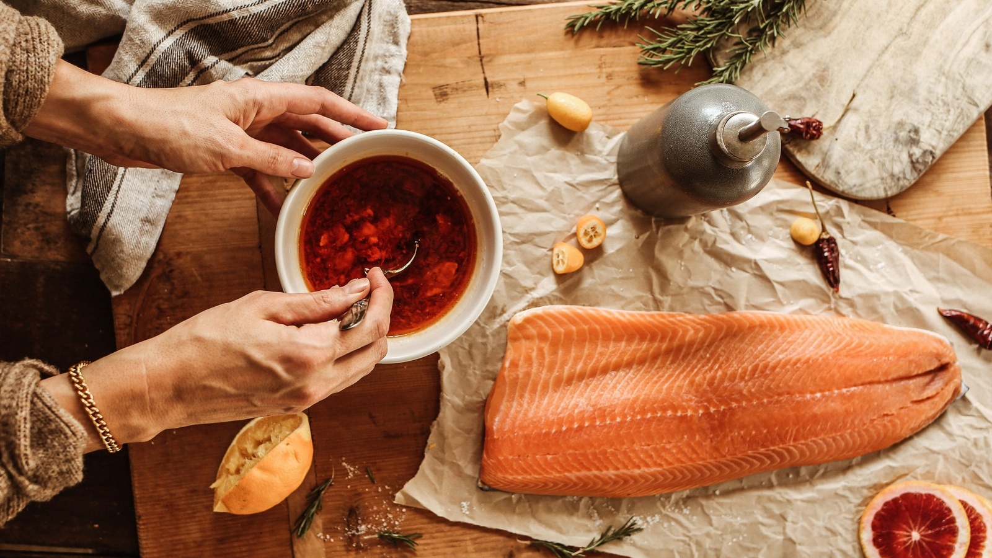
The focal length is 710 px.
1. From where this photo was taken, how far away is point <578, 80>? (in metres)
Roughly 0.540 m
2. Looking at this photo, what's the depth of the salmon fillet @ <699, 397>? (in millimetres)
Roughly 524 mm
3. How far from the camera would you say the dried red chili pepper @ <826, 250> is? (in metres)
Roughly 0.535 m
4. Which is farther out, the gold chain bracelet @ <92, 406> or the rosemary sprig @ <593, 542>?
The rosemary sprig
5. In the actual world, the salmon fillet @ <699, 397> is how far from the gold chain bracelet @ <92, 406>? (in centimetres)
Roughly 39.8 cm
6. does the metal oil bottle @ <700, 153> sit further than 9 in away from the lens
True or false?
True
